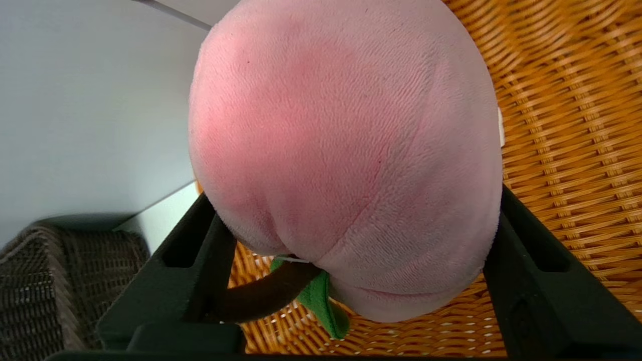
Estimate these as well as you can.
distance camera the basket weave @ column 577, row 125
16.3 cm
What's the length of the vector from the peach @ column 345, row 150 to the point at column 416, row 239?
2.5 cm
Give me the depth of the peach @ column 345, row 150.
6.2 cm
